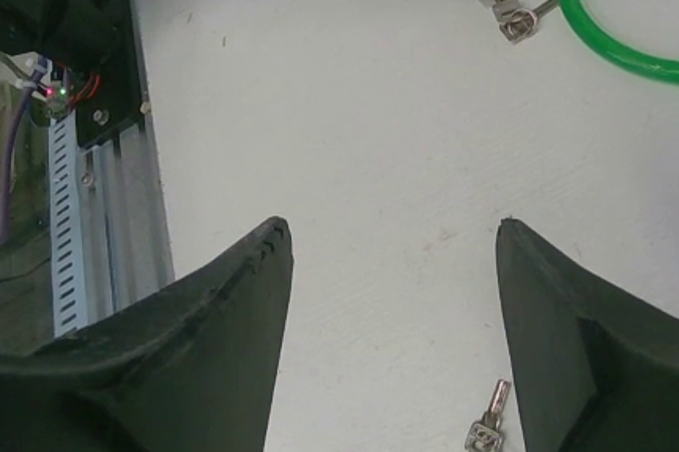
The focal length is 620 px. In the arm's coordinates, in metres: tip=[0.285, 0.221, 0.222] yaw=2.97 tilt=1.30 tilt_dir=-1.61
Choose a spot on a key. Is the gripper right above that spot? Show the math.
Key: at (484, 441)
Going straight down, the gripper lands at: (561, 328)
Offset right in the picture ≈ -0.044 m
Offset up in the picture ≈ -0.055 m
Picture right, in the arm's axes = (cos(yaw), sin(yaw)) = (cos(2.97), sin(2.97)) = (-0.985, 0.171)
Picture up, in the arm's axes = (-sin(yaw), cos(yaw)) = (-0.171, -0.985)
Move = offset right × picture right + offset up × picture up = -0.044 × (-0.985, 0.171) + (-0.055) × (-0.171, -0.985) = (0.053, 0.047) m
New position = tip + move = (0.285, 0.221) + (0.053, 0.047) = (0.338, 0.268) m
Distance to move = √(0.053² + 0.047²) = 0.071 m
Lined up (within 0.02 m)? 0.071 ≥ 0.02, so no
